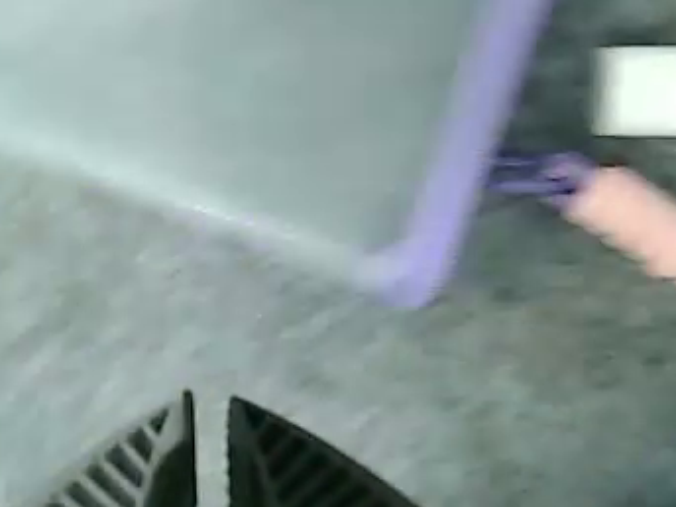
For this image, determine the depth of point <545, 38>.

0.217 m, roughly.

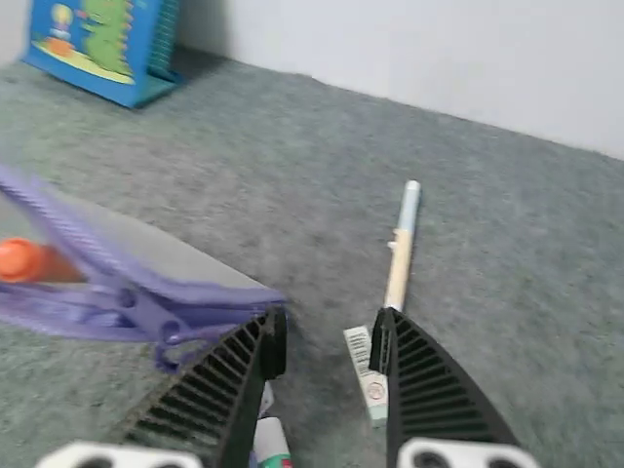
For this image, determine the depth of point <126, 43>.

0.473 m, roughly.

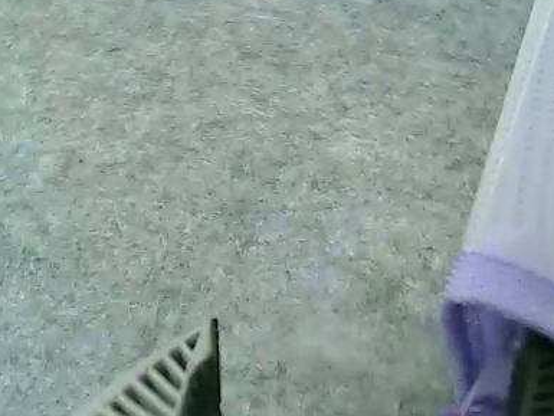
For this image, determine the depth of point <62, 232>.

0.246 m, roughly.

